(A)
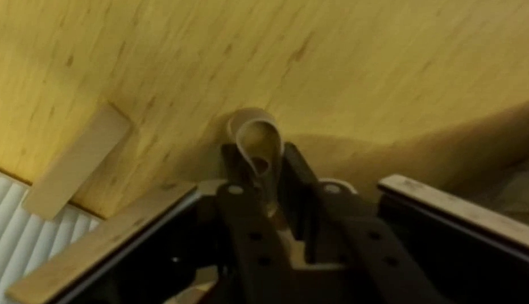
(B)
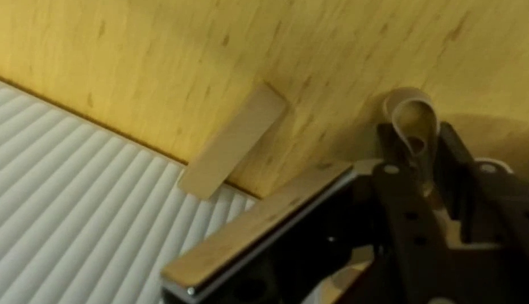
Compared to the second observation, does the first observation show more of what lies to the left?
no
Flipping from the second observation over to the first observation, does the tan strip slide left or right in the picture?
left
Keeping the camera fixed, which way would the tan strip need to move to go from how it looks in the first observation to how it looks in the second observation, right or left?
right
